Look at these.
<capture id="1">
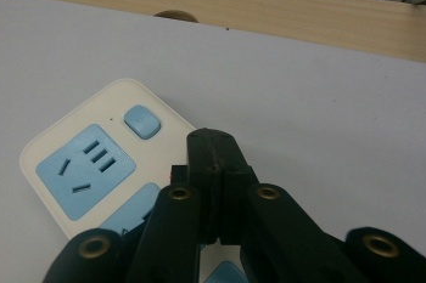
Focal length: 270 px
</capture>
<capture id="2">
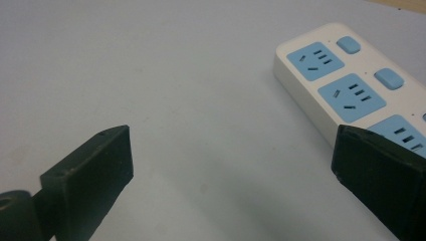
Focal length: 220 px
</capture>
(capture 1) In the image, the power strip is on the left.
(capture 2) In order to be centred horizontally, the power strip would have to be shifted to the left.
